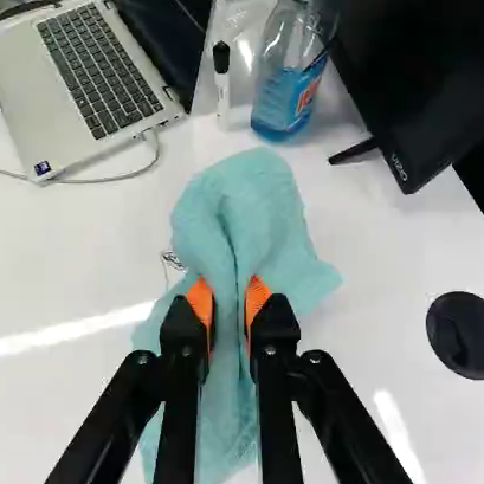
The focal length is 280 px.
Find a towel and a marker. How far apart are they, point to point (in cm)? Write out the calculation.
Towel: at (237, 219), depth ≈ 15.4 cm
Marker: at (221, 51), depth ≈ 29.0 cm
Offset across the image ≈ 18.2 cm
Depth offset = 29.0 - 15.4 = 13.6 cm
Straight-line distance = √(offset across the image² + depth offset²) = √(18.2² + 13.6²) = 22.7 cm
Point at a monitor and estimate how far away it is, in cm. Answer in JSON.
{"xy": [456, 30], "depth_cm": 21.7}
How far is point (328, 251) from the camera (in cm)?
33.2
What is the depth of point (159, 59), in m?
0.41
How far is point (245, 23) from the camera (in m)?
0.47
